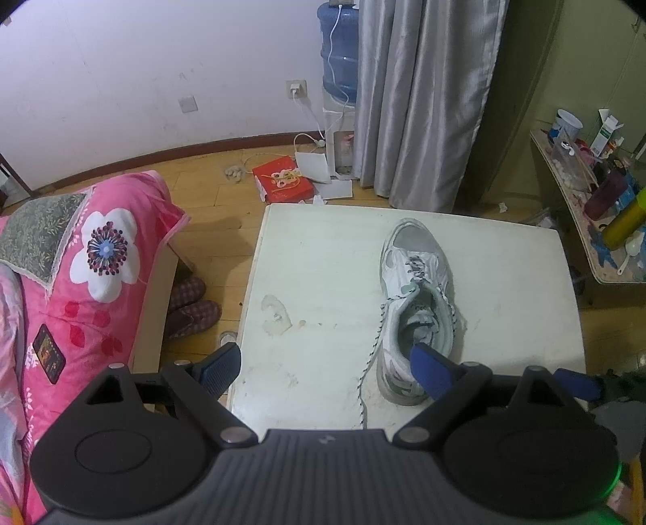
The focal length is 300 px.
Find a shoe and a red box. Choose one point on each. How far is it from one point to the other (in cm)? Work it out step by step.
Shoe: at (418, 312), depth: about 36.4 cm
Red box: at (279, 179), depth: about 122.3 cm
Difference in the image plane: about 55.4 cm
Depth difference = 122.3 - 36.4 = 85.9 cm
Total distance = sqrt(difference in the image plane^2 + depth difference^2) = sqrt(55.4^2 + 85.9^2) = 102.2 cm
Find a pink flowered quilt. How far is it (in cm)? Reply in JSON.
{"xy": [91, 312], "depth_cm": 54.3}
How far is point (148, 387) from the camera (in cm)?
8.0
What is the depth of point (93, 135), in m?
1.200
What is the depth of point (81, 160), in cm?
134.9
